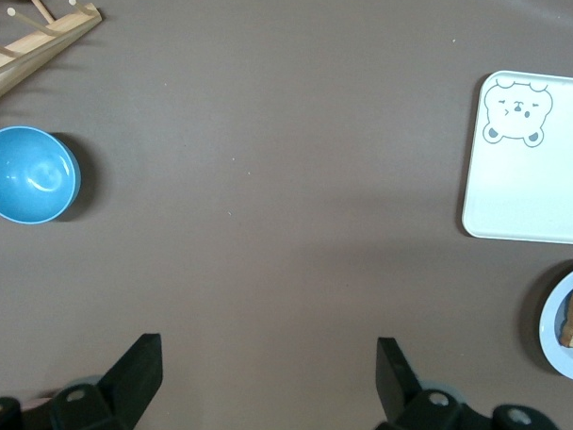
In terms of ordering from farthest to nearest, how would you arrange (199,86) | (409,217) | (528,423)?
(409,217)
(199,86)
(528,423)

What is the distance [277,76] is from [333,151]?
5.58 inches

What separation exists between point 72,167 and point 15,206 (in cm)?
11.1

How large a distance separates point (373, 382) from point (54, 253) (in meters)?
0.57

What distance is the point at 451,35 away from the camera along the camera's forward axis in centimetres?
56.1

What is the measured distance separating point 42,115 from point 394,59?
1.771ft

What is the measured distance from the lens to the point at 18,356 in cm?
59.8

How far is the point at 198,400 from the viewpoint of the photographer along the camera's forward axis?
0.62 meters

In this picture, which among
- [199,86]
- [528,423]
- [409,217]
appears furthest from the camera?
[409,217]

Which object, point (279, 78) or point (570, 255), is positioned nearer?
point (279, 78)

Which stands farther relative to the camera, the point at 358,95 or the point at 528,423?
the point at 358,95

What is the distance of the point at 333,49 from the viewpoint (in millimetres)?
556

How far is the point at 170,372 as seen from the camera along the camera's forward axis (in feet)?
2.01

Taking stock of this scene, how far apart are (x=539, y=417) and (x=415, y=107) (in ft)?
1.79

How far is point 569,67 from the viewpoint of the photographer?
0.58 m

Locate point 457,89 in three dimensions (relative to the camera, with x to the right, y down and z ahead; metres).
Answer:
(0.271, -0.199, 0.572)

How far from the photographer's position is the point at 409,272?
60.9cm

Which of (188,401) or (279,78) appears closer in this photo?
(279,78)

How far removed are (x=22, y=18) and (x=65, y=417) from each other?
53.7 cm

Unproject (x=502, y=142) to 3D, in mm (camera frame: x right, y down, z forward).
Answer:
(351, -117, 584)

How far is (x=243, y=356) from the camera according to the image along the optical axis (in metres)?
0.61

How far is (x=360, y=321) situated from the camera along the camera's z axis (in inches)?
24.27

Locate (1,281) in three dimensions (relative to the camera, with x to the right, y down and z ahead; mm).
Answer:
(-451, 105, 580)
